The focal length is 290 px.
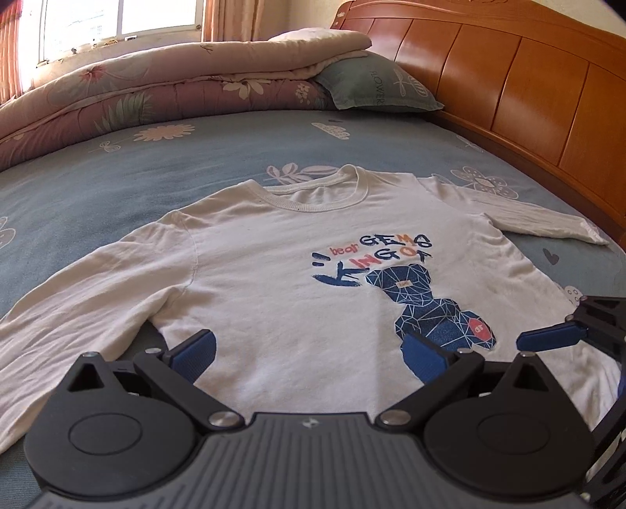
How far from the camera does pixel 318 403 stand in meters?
0.17

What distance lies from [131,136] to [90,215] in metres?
0.38

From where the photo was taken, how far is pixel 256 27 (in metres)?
1.70

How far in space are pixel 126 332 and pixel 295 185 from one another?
0.951 ft

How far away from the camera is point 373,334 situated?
0.693 ft

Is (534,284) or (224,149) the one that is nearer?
(534,284)

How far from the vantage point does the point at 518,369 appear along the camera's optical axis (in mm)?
72

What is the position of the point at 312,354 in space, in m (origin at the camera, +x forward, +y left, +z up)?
(0.197, -0.002, -0.063)

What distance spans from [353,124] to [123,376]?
783mm

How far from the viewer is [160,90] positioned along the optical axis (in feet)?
2.03

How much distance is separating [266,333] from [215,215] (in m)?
0.17

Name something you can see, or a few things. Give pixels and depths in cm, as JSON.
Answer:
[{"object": "headboard", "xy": [527, 90], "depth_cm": 58.4}, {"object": "bed", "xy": [156, 172], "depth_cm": 40.2}, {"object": "quilt", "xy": [164, 90], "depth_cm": 62.3}]

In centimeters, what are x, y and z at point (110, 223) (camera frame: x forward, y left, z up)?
(28.9, 24.0, 4.9)

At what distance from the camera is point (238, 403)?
0.16 metres

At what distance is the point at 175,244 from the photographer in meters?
0.28

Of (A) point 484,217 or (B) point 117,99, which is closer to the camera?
(A) point 484,217

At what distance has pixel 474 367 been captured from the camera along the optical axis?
80 millimetres

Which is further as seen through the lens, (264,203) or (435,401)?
(264,203)
